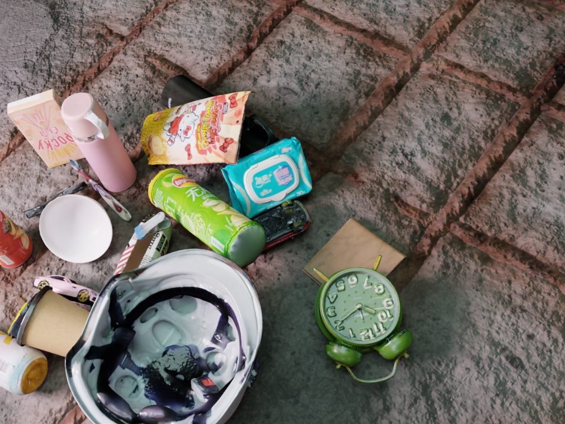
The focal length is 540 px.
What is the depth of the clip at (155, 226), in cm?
82.2
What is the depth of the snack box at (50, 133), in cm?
95.6
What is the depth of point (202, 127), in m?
0.854
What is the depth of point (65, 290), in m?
0.825
